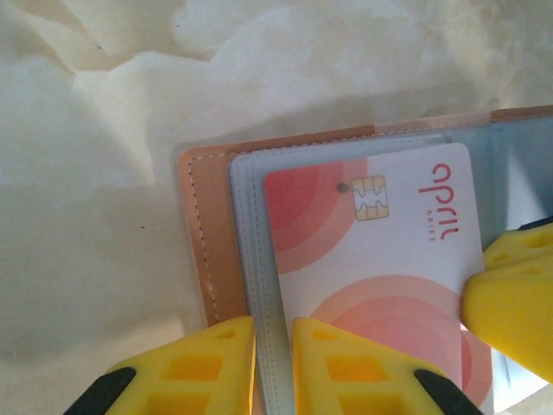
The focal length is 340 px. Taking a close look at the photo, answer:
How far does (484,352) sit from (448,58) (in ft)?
0.37

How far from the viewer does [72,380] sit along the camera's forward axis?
8.1cm

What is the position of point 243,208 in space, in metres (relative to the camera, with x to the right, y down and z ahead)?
(-0.007, 0.000, 0.089)

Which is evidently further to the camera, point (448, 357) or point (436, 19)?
point (436, 19)

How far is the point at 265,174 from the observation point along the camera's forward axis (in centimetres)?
8.9

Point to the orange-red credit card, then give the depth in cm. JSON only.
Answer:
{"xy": [371, 259], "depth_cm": 9.5}

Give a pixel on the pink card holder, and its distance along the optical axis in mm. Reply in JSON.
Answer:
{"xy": [205, 233], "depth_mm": 92}

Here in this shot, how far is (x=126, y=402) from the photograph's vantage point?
54mm

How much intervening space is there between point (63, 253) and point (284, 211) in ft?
0.18

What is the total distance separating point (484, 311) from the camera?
9.1 cm

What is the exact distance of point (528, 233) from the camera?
0.10 m

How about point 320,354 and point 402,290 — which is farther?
point 402,290

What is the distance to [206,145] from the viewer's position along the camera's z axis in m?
0.10

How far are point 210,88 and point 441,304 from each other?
0.299ft

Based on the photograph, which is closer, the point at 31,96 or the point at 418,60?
the point at 31,96

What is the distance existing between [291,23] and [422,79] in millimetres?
59

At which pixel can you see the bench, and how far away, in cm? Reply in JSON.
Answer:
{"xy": [85, 174], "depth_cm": 8.2}

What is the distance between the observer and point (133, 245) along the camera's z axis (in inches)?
3.41

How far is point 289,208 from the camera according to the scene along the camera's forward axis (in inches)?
3.51

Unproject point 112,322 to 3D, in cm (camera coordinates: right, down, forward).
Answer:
(-4.0, 2.8, 8.5)
